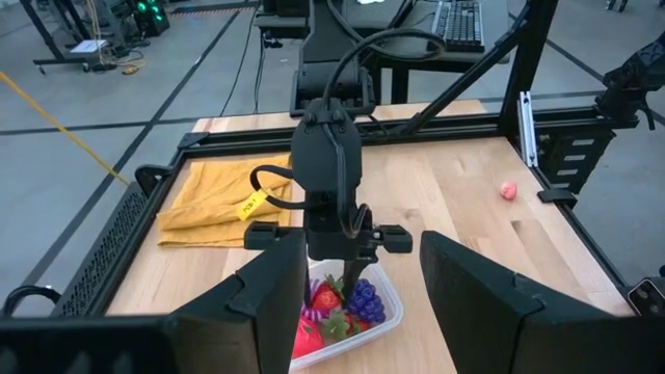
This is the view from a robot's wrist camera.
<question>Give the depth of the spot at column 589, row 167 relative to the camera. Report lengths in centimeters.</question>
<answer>79.0cm</answer>
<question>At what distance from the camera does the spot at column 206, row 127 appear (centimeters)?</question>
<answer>85.2cm</answer>
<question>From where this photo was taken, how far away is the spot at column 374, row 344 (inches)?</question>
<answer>16.9in</answer>
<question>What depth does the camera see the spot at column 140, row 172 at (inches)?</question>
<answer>27.3in</answer>
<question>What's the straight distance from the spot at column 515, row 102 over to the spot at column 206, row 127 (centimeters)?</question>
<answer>72.1cm</answer>
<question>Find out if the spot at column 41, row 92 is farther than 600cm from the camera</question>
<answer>no</answer>
